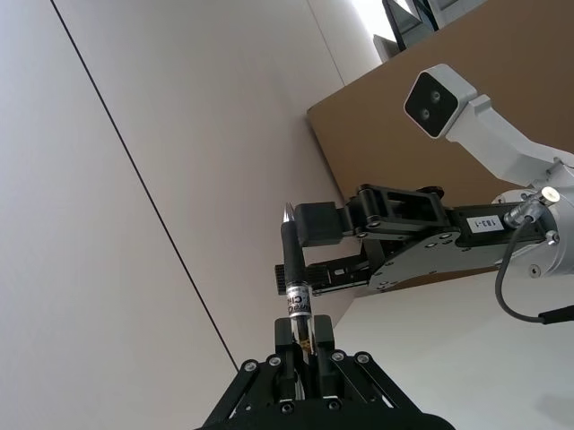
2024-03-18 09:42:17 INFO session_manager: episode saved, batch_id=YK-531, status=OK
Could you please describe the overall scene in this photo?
Two black robotic grippers meet near the middle of the view, with a slim dark item between them. The second gripper is attached to a light-coloured arm with a small camera-like unit and a dark cable. Behind them are pale surfaces, a thin dark line and a large brown panel.
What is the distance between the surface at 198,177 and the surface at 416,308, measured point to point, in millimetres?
My estimate is 533 mm.
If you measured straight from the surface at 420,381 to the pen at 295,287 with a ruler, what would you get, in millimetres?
Somewhere around 477 mm.
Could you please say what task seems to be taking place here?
It looks as though a pen is being passed between two robot grippers.
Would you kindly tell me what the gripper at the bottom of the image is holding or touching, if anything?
A black pen with a pale label
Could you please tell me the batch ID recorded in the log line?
YK-531
